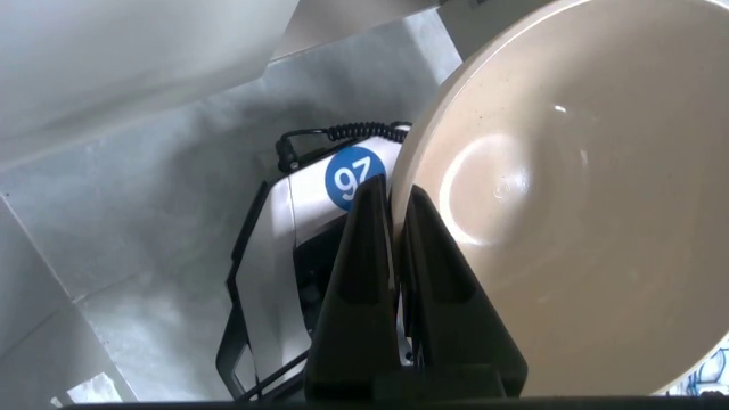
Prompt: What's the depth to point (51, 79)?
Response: 25.6 cm.

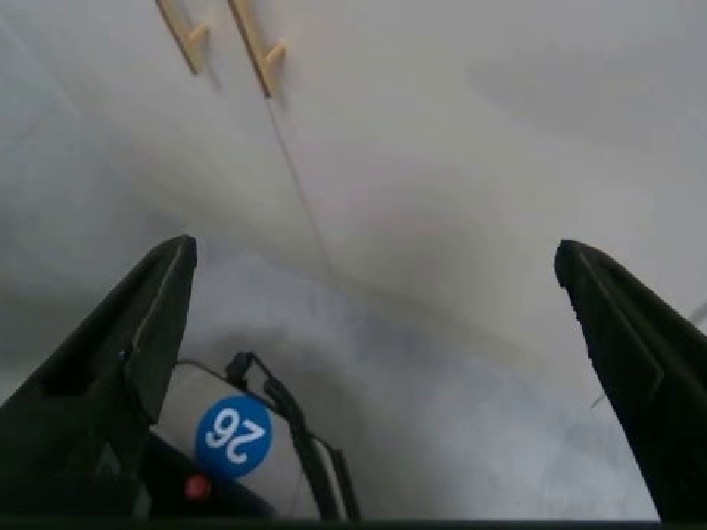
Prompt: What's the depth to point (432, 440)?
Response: 72.9 cm.

